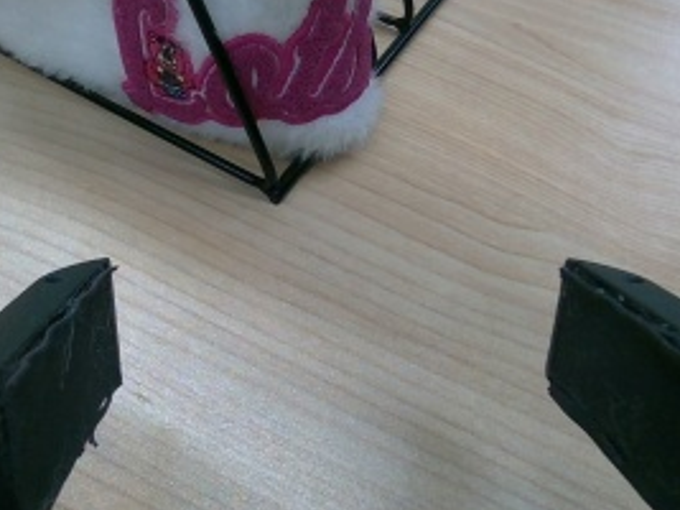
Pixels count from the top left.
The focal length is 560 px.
<question>Along the viewing direction, how far away is the point at [357, 419]?
Options: 13.0 centimetres | 19.9 centimetres</question>
<answer>13.0 centimetres</answer>
<question>need distance the point at [449, 141] to the point at [44, 80]
Options: 7.0 centimetres | 13.6 centimetres | 1.9 centimetres | 3.6 centimetres</question>
<answer>13.6 centimetres</answer>
<question>Say the depth of the point at [581, 263].
Options: 5.3 centimetres | 9.1 centimetres</question>
<answer>9.1 centimetres</answer>
<question>Of the point at [569, 151] and the point at [179, 488], which one is farther from the camera?
Options: the point at [569, 151] | the point at [179, 488]</question>
<answer>the point at [569, 151]</answer>
